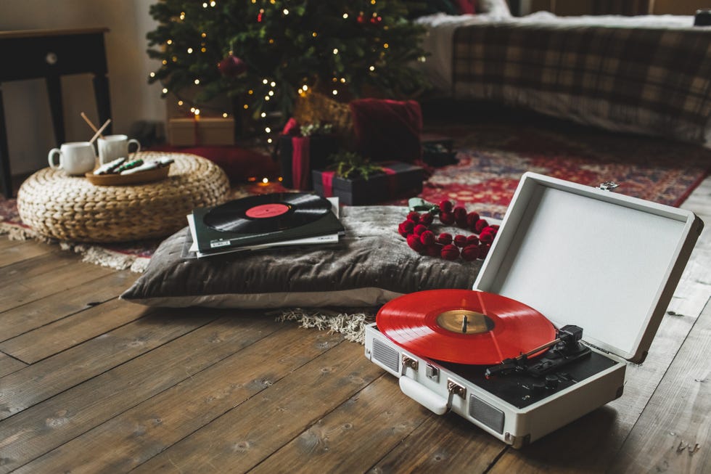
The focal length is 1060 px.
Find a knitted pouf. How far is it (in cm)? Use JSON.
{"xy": [120, 202], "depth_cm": 250.7}
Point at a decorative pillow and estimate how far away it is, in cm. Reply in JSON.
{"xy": [304, 270], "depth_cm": 214.6}
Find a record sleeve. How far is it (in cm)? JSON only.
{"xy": [263, 221], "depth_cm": 224.6}
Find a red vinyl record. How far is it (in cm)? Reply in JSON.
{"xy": [463, 326], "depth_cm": 179.6}
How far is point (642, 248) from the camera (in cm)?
180.4
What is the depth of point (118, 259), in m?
2.483
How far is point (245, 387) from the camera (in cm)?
189.2
